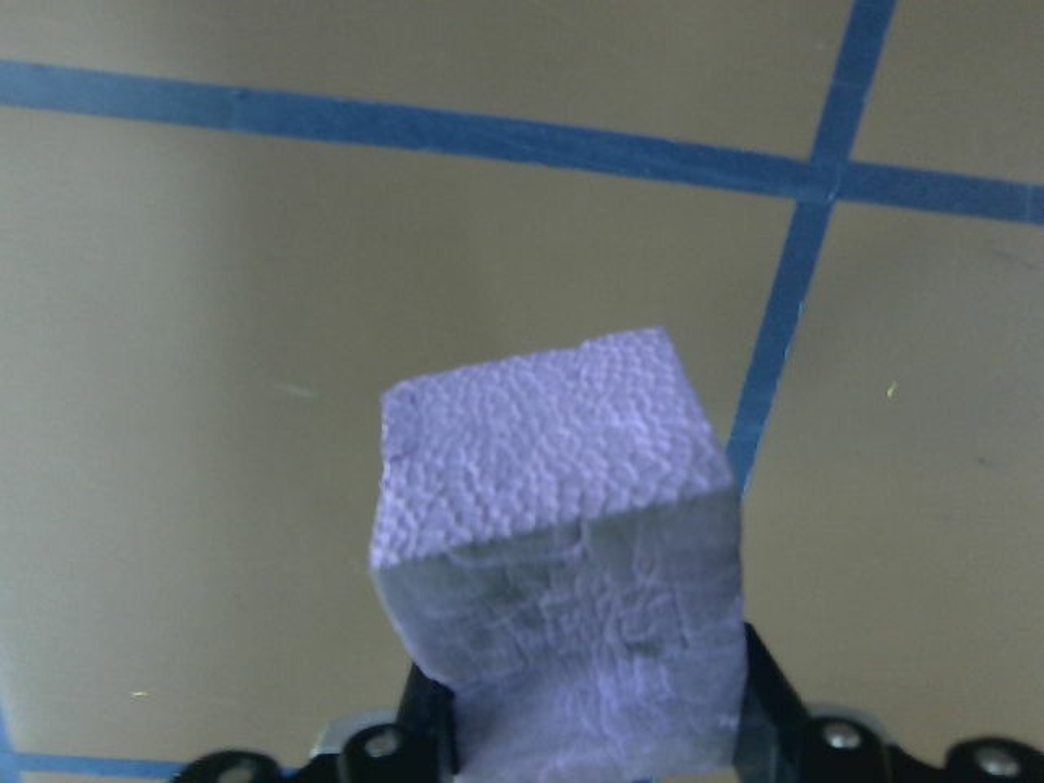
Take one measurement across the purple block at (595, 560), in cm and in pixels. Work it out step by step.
Actual size ~ 5.3 cm
Opposite edges: (377, 588), (738, 543)
Size in pixels = sqrt((738 - 377)**2 + (588 - 543)**2) = 364 px
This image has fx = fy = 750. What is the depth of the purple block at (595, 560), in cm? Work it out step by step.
Distance = focal length * actual size / size in pixels = 750 * 5.3 / 364 = 10.9 cm
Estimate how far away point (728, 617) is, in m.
0.116
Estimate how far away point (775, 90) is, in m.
0.181
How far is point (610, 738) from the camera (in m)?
0.126
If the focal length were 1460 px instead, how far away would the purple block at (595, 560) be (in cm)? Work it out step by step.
Distance = focal length * actual size / size in pixels = 1460 * 5.3 / 364 = 21.3 cm
